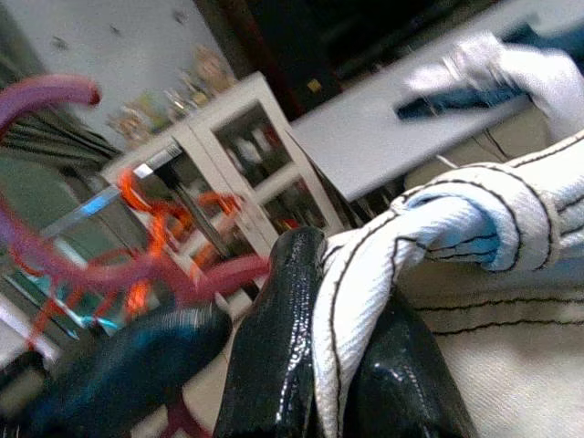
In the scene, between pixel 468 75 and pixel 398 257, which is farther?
pixel 468 75

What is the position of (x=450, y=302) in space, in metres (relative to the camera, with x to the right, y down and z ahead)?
(0.039, 0.021, 0.090)

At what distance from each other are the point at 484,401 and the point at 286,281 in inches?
2.34

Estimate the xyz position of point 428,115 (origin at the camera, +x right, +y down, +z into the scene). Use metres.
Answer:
(0.276, -0.201, 0.738)

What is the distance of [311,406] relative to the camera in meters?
0.053

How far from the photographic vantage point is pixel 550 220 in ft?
0.214

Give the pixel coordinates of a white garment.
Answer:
(437, 234)

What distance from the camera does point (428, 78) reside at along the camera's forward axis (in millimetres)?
757

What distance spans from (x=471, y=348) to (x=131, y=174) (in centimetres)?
56.7

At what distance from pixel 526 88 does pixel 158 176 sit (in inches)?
24.08

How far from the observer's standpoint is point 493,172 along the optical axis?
6.7 centimetres

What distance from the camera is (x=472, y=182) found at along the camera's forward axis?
0.066 metres

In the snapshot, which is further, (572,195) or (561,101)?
(561,101)

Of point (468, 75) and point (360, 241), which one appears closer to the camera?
point (360, 241)

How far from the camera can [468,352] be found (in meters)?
0.088

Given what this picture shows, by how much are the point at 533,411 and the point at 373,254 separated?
0.192ft

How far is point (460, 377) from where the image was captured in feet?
0.288

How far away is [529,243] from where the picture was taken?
0.067m
